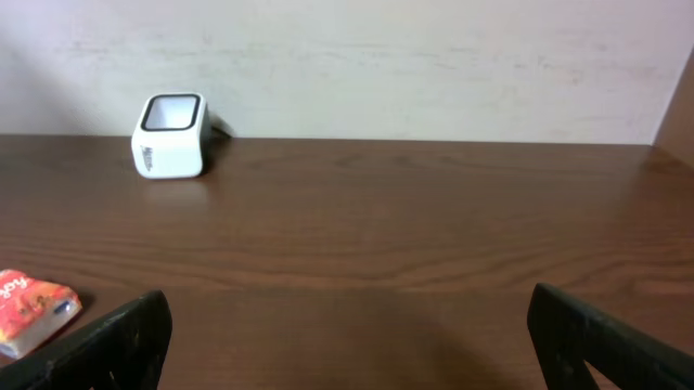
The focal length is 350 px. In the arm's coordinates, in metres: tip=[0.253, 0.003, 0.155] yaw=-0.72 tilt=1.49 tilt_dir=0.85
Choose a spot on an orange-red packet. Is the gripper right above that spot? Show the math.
Orange-red packet: pixel (39, 303)
Spot straight below the gripper: below the picture
Offset right in the picture ≈ -0.225 m
Offset up in the picture ≈ 0.115 m
Picture right, in the arm's axes = (cos(yaw), sin(yaw)) = (cos(-0.72), sin(-0.72)) = (0.752, -0.659)
Picture up, in the arm's axes = (-sin(yaw), cos(yaw)) = (0.659, 0.752)
Move = offset right × picture right + offset up × picture up = -0.225 × (0.752, -0.659) + 0.115 × (0.659, 0.752) = (-0.093, 0.235) m
Target = tip + move = (0.253, 0.003) + (-0.093, 0.235) = (0.160, 0.238) m
Distance to move = √((-0.093)² + 0.235²) = 0.253 m
Lined up (within 0.02 m)? 0.253 ≥ 0.02, so no
